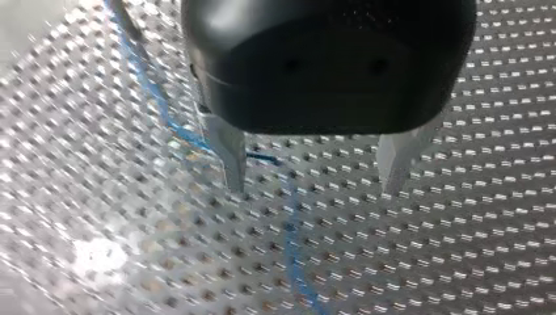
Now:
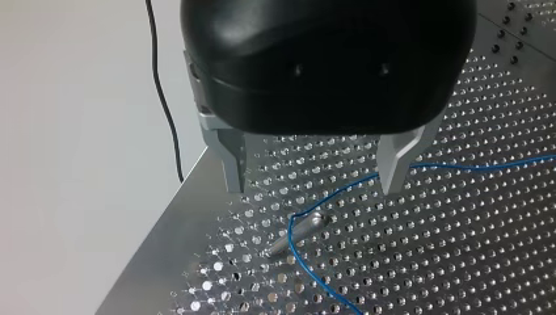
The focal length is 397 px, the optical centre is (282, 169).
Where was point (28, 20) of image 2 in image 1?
out of view
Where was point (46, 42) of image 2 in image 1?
out of view
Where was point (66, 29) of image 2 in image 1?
out of view
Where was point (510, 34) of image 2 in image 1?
out of view
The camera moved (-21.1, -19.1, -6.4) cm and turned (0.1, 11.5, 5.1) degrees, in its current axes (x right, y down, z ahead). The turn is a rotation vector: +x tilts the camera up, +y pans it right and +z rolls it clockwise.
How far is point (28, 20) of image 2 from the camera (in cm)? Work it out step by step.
Match in image 1: out of view, so can't triangulate
Depth ≈ 114.7 cm
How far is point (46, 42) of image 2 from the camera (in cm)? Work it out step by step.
Match in image 1: out of view, so can't triangulate
Depth ≈ 114.0 cm
